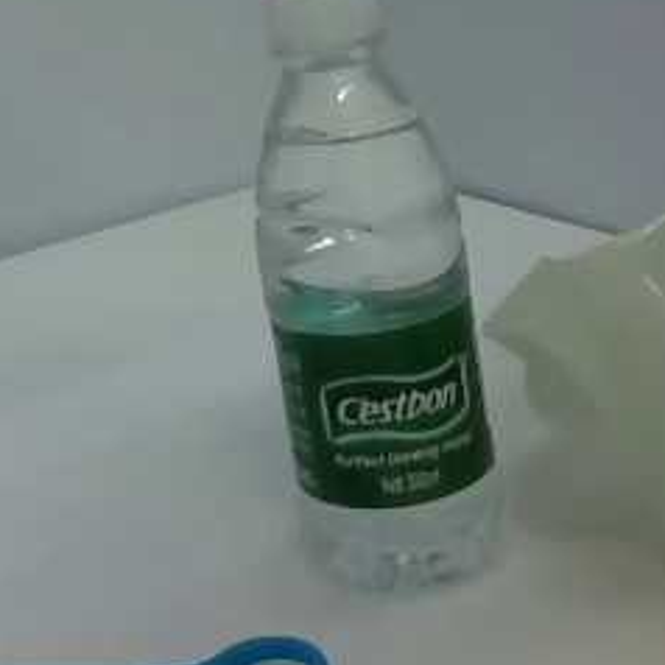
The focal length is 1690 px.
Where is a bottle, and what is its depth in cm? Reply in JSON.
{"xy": [359, 224], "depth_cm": 46.9}
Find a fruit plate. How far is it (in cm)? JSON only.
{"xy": [663, 342], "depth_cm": 57.8}
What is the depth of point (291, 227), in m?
0.477
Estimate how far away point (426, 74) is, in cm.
90.6
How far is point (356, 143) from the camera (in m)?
0.468
